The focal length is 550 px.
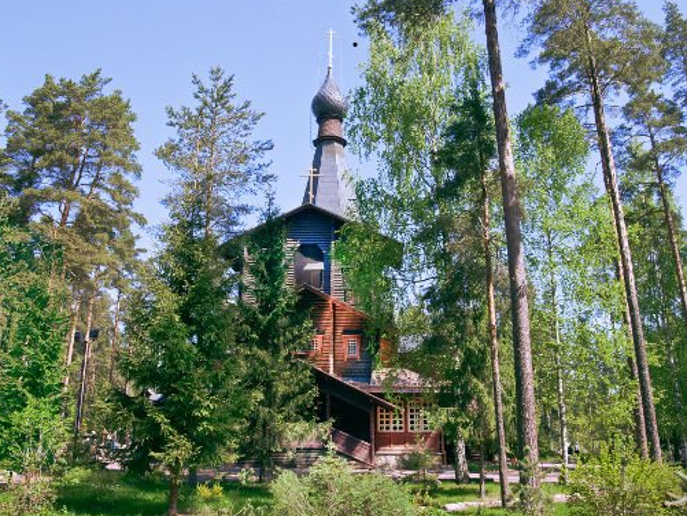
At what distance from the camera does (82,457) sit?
14.7 meters

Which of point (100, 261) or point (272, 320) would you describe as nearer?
point (272, 320)

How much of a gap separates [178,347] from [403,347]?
22.4 feet

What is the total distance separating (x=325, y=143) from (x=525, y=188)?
23127 millimetres

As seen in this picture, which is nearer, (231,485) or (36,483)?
(36,483)

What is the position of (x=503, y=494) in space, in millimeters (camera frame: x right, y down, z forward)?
(3313, 4893, 11378)

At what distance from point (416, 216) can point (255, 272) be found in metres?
5.17

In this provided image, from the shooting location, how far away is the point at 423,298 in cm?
1464

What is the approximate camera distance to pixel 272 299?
1659 centimetres

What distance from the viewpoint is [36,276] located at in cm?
1318

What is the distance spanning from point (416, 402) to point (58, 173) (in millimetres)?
18682

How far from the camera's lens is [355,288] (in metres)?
16.6

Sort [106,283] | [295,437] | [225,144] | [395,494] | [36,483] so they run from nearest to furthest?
[395,494], [36,483], [295,437], [225,144], [106,283]

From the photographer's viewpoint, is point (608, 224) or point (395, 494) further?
point (608, 224)

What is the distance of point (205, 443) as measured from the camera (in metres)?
11.5

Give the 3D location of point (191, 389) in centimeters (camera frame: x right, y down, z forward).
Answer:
(-319, 274, 1130)

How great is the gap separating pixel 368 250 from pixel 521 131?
5954 mm

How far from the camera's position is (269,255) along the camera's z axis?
16920mm

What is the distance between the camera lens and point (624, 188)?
1888cm

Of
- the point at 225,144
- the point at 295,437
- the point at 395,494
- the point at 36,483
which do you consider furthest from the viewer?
the point at 225,144

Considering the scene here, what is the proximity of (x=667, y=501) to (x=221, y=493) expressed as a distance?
9.12m

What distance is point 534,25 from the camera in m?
13.8

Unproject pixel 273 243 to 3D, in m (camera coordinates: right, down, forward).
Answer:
(-2.21, -0.45, 17.11)
